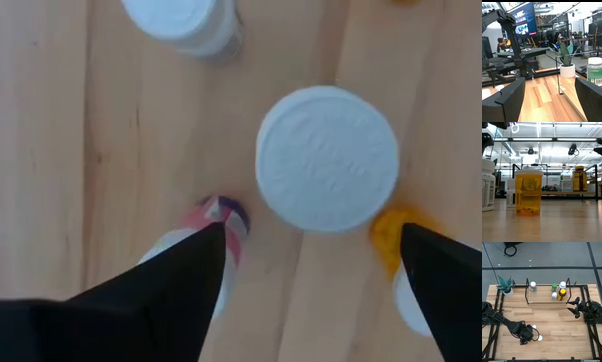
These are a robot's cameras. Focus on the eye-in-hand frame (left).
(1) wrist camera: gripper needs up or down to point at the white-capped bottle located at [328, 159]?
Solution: Up
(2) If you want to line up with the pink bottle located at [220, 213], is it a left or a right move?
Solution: Left
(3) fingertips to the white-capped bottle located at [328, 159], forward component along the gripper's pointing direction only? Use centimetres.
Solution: About 0.6 centimetres
